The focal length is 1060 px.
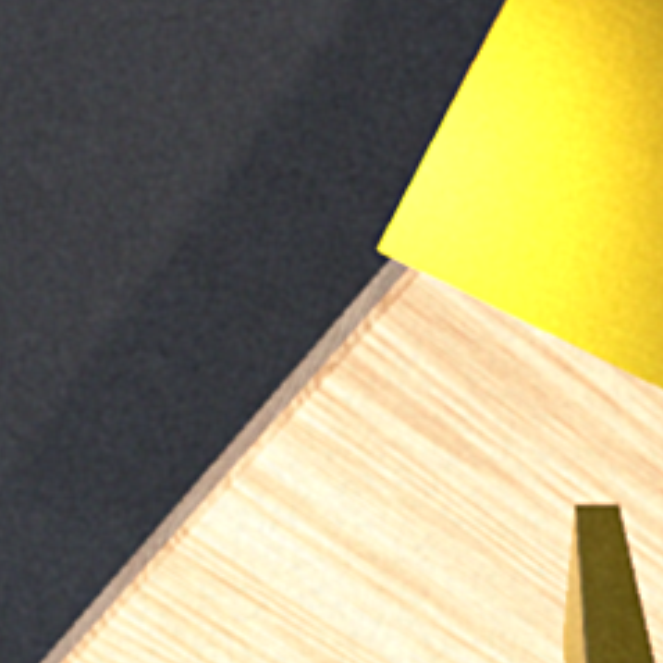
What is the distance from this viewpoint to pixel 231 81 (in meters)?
0.973

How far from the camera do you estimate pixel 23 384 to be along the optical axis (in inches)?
46.83

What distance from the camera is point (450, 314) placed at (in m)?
0.206

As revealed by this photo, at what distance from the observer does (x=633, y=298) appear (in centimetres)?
19.4

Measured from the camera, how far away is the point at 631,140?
0.180 m

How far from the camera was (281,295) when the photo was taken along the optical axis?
1071mm

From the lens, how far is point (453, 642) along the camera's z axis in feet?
0.809

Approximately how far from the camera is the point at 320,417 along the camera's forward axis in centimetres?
22.3
